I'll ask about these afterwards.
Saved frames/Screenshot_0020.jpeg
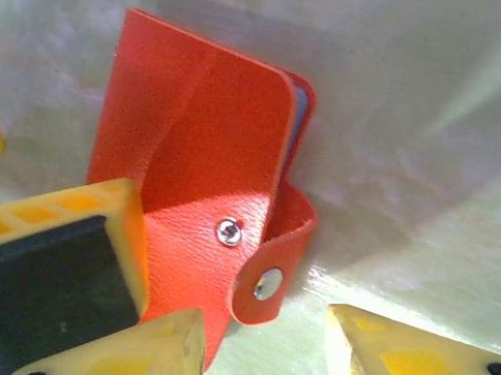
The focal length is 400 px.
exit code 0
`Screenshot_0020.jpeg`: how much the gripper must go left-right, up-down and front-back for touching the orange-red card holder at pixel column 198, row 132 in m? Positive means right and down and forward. -0.019, -0.033, 0.042
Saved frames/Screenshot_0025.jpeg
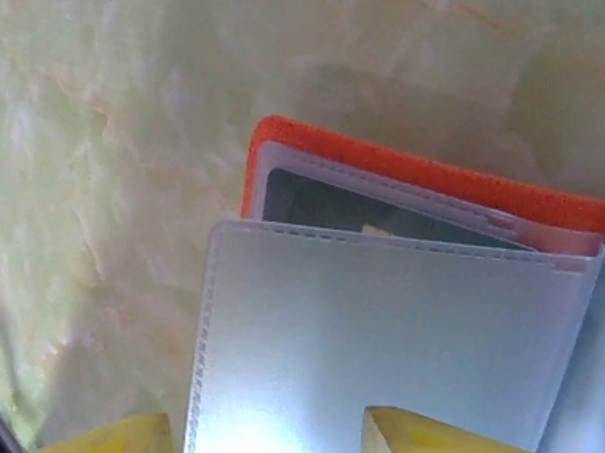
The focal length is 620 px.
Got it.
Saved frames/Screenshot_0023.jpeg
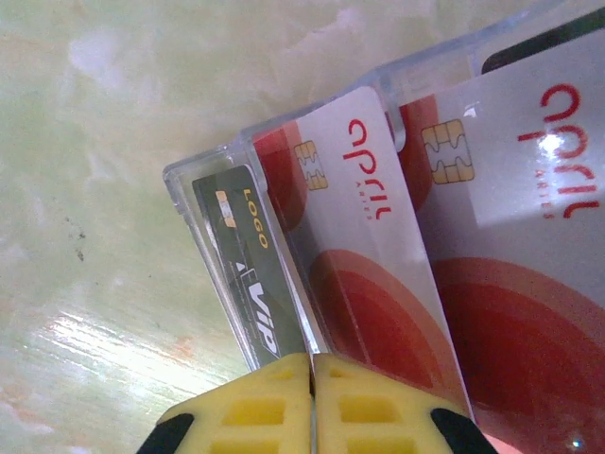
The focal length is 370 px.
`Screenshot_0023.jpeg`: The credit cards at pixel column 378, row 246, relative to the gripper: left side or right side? right
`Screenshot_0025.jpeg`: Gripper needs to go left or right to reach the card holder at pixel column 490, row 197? right
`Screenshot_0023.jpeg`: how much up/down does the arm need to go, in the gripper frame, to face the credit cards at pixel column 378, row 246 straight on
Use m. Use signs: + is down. -0.039
